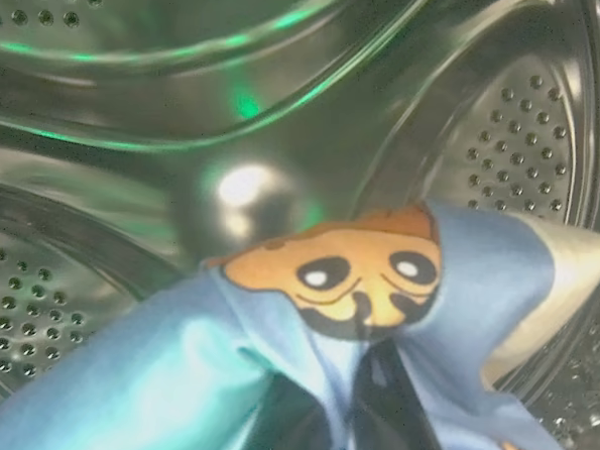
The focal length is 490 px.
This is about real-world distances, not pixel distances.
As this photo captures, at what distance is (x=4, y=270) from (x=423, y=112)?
11.63 inches

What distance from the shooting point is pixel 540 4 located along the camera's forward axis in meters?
0.31

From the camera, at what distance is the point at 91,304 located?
1.149 ft

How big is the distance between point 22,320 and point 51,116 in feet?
0.47

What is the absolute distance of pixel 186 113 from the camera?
313 millimetres

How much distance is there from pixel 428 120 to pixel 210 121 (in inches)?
5.46

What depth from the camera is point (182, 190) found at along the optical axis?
32.1cm

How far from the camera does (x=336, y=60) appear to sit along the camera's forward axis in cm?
30.8

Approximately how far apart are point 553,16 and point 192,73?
232mm

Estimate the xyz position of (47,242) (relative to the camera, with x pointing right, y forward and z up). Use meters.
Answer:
(-0.163, 0.337, -0.013)

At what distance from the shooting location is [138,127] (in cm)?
31.4

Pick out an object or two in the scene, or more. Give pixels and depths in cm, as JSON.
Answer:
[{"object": "steel drum", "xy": [164, 3], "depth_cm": 30.6}]

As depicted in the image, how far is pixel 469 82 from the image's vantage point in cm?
32.1

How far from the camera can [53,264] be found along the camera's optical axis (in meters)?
0.34

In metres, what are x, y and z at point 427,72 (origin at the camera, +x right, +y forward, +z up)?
(0.081, 0.315, 0.097)
